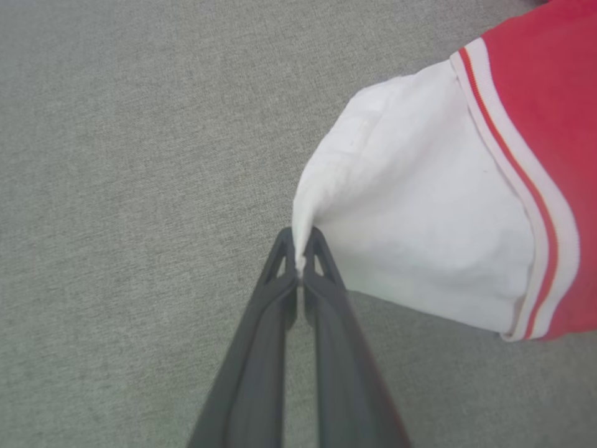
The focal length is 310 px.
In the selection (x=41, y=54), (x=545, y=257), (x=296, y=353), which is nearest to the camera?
(x=545, y=257)

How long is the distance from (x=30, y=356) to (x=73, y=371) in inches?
1.05

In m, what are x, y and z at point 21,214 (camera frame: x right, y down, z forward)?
(-0.162, -0.005, 0.177)

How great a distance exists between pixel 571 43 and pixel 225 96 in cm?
18.8

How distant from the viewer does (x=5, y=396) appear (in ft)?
0.504

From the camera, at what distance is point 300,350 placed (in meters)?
0.143

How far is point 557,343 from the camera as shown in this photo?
0.133 m

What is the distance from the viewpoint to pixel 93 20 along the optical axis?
22.1 cm

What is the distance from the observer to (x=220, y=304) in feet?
0.494

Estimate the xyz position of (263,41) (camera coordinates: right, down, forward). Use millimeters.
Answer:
(-23, -116, 188)

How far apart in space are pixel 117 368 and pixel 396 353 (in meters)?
0.134

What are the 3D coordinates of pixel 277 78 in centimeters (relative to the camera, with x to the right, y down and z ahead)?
(-1.3, -8.7, 17.9)

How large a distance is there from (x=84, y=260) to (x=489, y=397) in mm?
212

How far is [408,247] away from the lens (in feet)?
0.402

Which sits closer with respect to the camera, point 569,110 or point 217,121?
point 569,110

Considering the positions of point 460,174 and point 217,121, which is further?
point 217,121

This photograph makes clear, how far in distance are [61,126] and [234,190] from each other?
0.420ft

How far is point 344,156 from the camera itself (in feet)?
0.400

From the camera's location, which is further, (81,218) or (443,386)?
(81,218)

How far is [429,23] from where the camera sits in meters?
0.177

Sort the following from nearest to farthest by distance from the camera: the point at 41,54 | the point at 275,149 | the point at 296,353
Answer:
the point at 296,353, the point at 275,149, the point at 41,54

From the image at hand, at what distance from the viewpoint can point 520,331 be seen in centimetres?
12.7

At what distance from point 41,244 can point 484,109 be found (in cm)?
24.4
